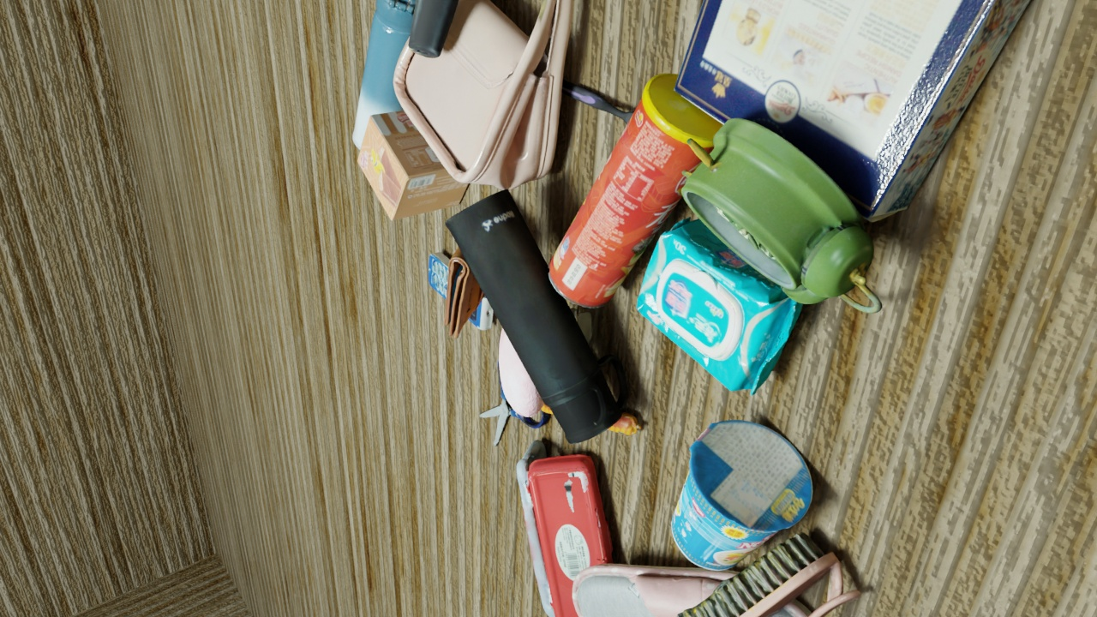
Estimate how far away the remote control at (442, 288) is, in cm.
96.9
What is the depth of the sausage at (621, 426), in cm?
83.2
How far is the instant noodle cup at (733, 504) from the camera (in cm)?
65.2
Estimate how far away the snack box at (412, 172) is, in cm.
90.1
